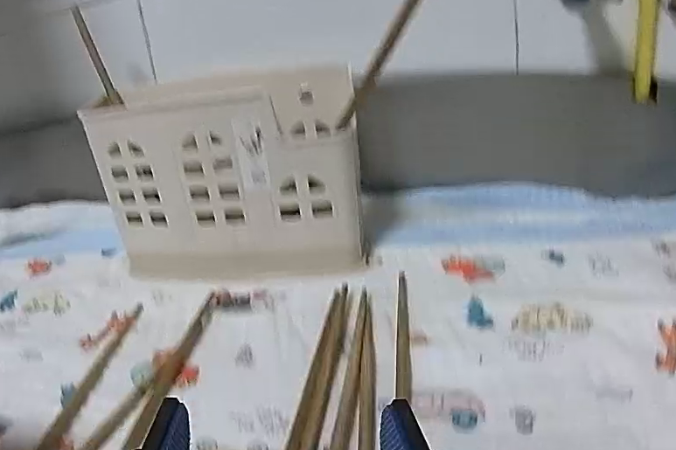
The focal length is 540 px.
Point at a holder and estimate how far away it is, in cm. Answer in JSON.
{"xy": [229, 183], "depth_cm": 36.4}
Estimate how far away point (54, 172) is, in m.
0.514
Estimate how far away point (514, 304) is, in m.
0.331
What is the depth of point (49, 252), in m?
0.500
